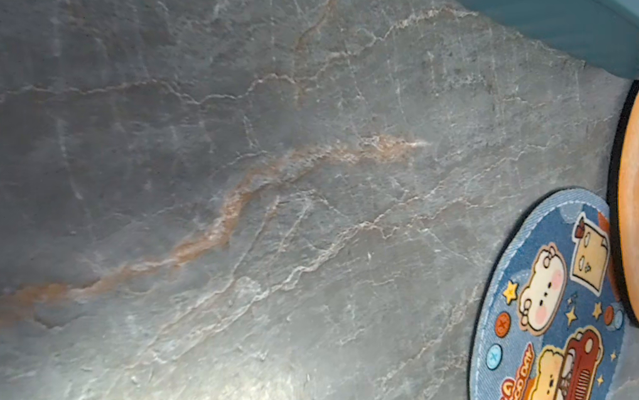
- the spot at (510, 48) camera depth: 22.5 cm
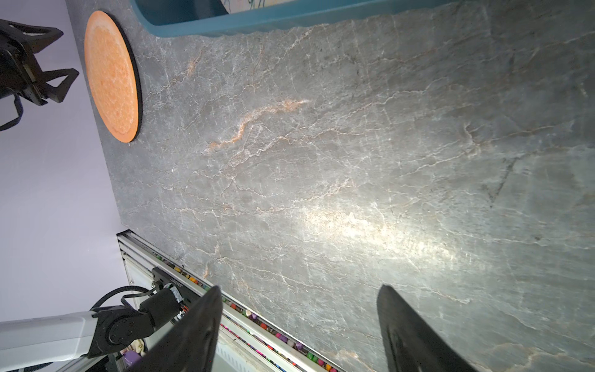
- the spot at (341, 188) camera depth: 20.2 cm
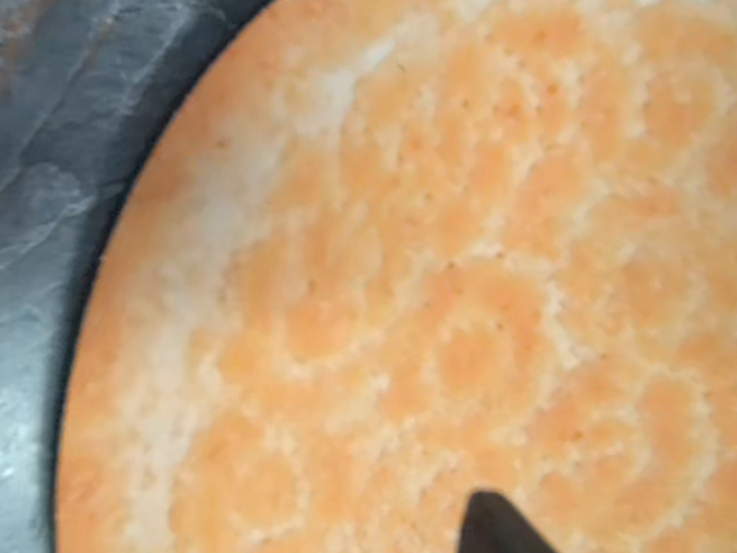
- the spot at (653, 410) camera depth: 18.9 cm
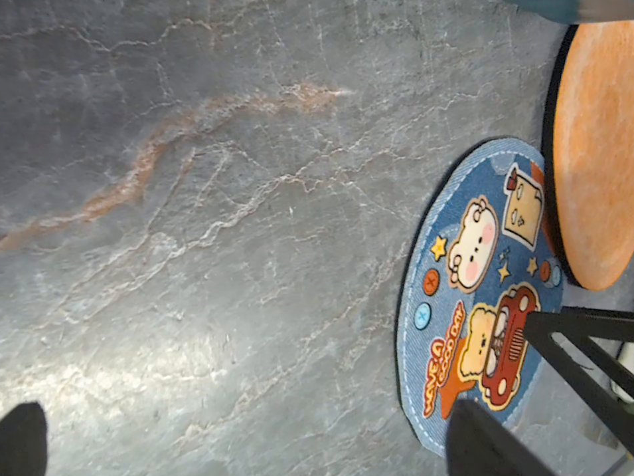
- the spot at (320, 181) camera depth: 19.3 cm
